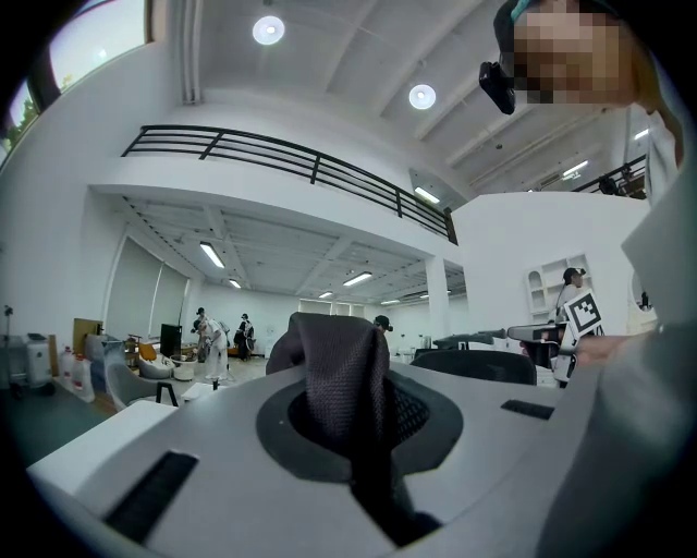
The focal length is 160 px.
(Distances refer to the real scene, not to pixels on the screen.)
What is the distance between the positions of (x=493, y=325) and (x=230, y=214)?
4375mm

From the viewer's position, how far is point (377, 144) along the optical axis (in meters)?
2.884

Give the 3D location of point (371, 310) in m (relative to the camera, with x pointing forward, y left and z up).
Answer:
(6.146, -0.837, -1.237)

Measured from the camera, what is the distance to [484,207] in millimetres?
2569

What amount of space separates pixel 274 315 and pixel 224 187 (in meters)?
5.025

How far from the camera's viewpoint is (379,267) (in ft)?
12.228

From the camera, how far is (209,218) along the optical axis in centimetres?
165.7

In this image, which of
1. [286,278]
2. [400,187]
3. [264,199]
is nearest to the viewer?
[264,199]

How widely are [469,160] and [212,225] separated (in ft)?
23.713

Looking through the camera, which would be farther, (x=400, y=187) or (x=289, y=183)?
(x=400, y=187)

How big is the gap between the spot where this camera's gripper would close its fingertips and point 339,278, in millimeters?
4483

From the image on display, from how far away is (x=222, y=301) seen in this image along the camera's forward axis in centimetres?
476.1

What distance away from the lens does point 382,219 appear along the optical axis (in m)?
2.127

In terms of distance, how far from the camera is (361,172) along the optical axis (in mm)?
2415

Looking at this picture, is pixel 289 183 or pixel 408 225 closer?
pixel 289 183

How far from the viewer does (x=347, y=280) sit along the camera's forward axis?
13.151 feet

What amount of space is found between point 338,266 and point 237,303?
3963 mm

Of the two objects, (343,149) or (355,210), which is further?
(343,149)

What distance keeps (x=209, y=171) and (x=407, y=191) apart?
10.940 ft

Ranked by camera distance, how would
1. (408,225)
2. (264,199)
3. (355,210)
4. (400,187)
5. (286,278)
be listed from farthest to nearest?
(286,278), (400,187), (408,225), (355,210), (264,199)

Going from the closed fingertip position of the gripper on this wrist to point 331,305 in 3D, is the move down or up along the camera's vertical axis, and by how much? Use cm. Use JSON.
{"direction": "down", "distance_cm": 102.2}

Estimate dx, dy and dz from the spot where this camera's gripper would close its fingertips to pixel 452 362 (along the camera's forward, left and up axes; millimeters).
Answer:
(208, -227, -142)

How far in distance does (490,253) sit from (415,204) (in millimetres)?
1692

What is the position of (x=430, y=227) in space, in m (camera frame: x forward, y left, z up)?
(2.975, -1.588, 0.991)

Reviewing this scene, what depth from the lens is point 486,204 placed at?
2.528 metres

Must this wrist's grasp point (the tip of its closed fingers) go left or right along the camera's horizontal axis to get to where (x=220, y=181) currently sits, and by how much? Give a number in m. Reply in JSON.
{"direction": "left", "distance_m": 1.320}

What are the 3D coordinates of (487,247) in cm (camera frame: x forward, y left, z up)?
(247.0, -250.5, 54.1)
